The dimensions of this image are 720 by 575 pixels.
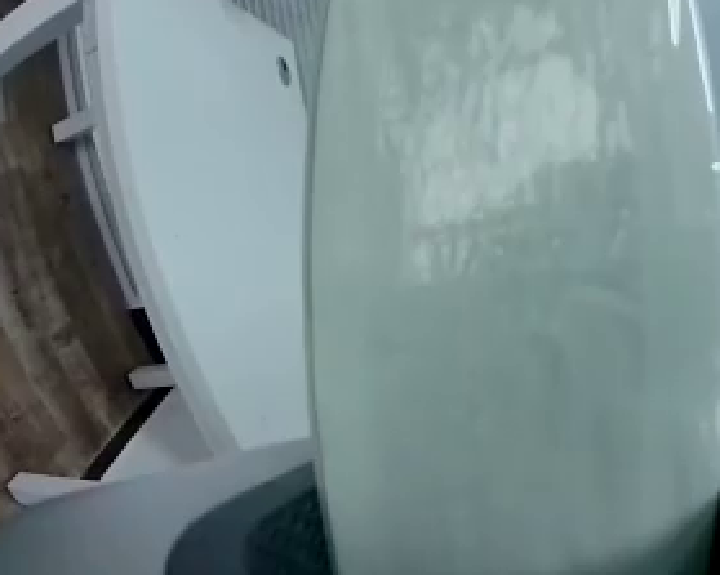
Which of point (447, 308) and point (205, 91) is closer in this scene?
point (447, 308)

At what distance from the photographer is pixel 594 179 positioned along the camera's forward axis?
0.172 feet

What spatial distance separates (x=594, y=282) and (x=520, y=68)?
39 mm

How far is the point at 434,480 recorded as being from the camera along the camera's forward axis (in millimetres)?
66

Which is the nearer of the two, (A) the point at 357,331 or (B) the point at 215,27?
(A) the point at 357,331

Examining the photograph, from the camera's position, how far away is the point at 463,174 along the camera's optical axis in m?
0.059

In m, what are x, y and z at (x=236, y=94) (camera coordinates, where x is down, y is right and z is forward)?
(-0.320, -0.230, 0.660)

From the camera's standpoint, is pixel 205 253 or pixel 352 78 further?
pixel 205 253

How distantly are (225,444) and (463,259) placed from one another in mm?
568

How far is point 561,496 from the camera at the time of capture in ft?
0.194

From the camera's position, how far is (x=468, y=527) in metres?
0.065

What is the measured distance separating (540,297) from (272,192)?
29.34 inches

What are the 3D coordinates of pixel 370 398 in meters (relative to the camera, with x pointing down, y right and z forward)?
(0.019, 0.001, 0.068)

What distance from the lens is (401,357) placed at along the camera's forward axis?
65 millimetres

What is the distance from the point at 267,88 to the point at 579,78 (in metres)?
0.835

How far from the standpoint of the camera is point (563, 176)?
5.4 centimetres

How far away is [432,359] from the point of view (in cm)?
6.4

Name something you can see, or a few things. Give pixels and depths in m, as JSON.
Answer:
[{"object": "pale green folder", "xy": [512, 207], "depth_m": 0.057}]
